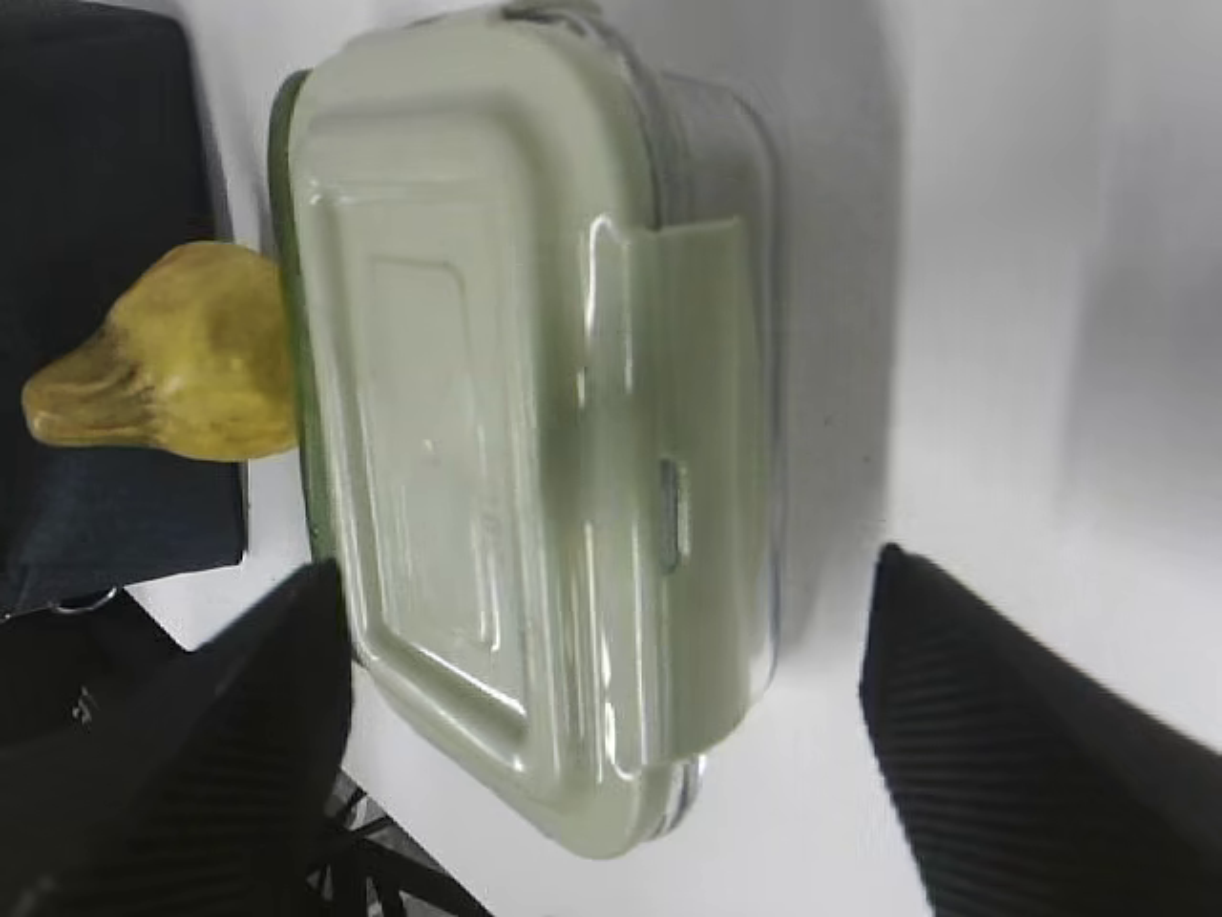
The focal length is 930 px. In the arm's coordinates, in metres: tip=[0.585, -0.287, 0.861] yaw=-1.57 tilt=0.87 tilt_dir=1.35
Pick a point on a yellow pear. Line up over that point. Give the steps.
Yellow pear: pixel (184, 373)
Going straight down, the gripper lands at: (901, 498)
Gap right in the image ≈ -0.211 m
Gap up in the image ≈ -0.002 m
Image right, in the arm's axes = (cos(yaw), sin(yaw)) = (cos(-1.57), sin(-1.57)) = (0.001, -1.000)
Image up, in the arm's axes = (-sin(yaw), cos(yaw)) = (1.000, 0.001)
Move = gap right × image right + gap up × image up = -0.211 × (0.001, -1.000) + (-0.002) × (1.000, 0.001) = (-0.002, 0.211) m
Goal = tip + move = (0.585, -0.287) + (-0.002, 0.211) = (0.583, -0.076) m
Length of the move = √((-0.002)² + 0.211²) = 0.211 m
Lined up before moving (within 0.02 m)? 0.211 ≥ 0.02, so no
